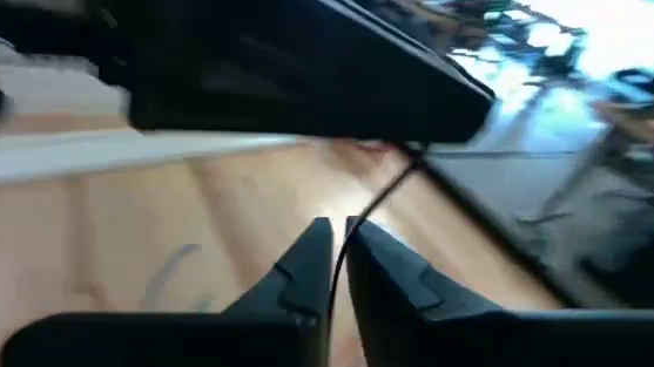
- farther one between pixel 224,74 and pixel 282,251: Pixel 282,251.
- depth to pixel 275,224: 358mm.
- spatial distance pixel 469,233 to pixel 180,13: 450mm.
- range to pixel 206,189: 358mm.
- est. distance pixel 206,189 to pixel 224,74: 288mm.
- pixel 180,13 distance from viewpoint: 79mm.
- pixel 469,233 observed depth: 468mm.
